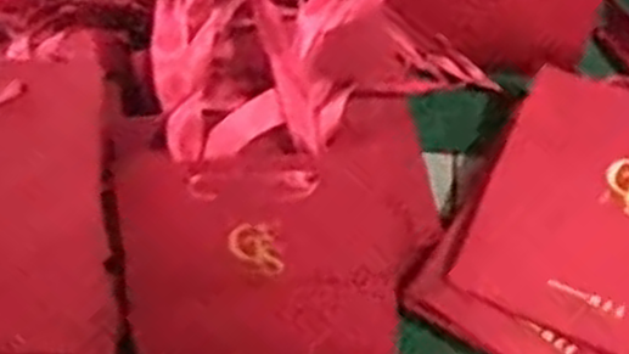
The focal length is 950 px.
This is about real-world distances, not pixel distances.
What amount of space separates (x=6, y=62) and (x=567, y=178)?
0.30 m

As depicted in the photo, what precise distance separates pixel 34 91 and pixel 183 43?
0.08m

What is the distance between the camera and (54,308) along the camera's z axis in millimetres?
481

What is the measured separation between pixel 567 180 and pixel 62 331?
0.28m

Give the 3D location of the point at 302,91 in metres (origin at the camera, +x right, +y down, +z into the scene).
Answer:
(-0.006, -0.043, 0.482)

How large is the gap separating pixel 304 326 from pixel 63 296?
12.6 cm

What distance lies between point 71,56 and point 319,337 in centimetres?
19.6

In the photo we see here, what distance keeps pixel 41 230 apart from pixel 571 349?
276mm

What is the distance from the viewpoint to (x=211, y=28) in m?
0.50

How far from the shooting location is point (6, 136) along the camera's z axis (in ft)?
1.51

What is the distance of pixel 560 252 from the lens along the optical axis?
498 mm

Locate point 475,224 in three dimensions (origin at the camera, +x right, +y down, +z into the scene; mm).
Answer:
(85, 25, 503)

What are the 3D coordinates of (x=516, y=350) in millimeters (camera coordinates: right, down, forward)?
(105, 90, 492)

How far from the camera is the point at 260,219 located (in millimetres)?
483

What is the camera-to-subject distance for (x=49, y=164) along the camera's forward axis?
472 mm

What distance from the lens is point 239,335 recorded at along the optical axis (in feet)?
1.65

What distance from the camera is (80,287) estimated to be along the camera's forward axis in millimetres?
484

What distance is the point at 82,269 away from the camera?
48.4 cm
